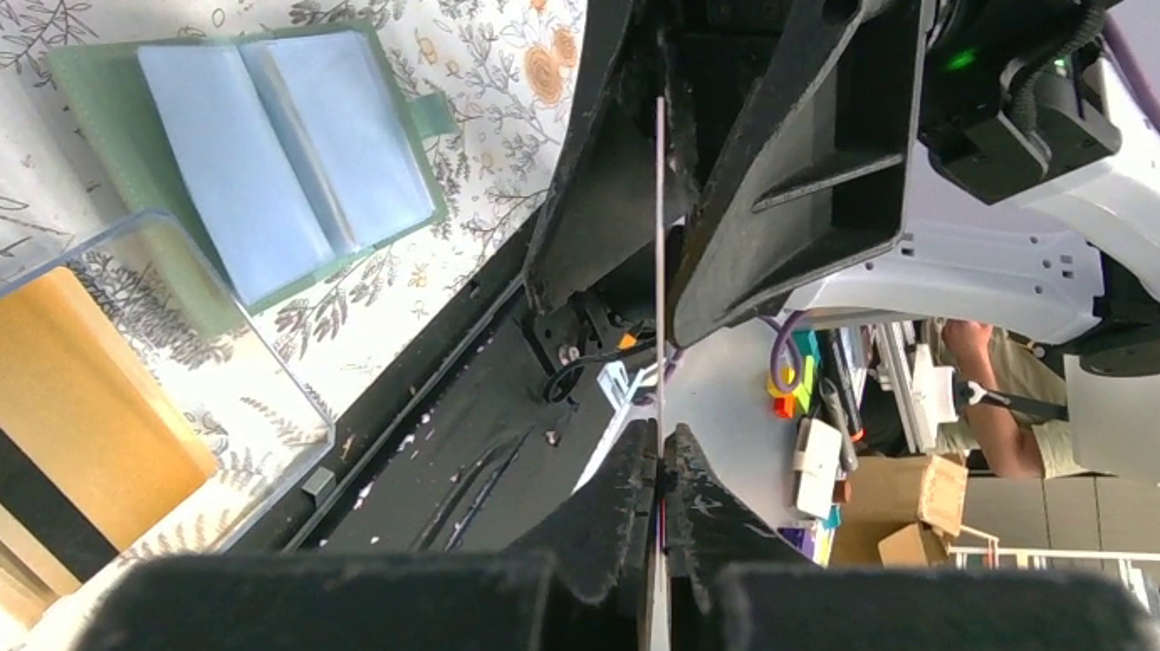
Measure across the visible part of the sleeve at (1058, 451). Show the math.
Actual span ≈ 11.6 cm
Opposite edges: (1050, 421), (1065, 474)
Span in the image = √((1065 − 1050)² + (474 − 421)²) = 55 px
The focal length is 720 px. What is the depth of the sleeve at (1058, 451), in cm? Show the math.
Depth = focal length × actual span ÷ span in the image = 720 × 11.6 ÷ 55 = 151.9 cm
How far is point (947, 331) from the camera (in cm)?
146.0
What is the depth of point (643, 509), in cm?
9.6
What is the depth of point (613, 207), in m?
0.189
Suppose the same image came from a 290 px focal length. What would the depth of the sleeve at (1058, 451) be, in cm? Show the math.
Depth = focal length × actual span ÷ span in the image = 290 × 11.6 ÷ 55 = 61.2 cm
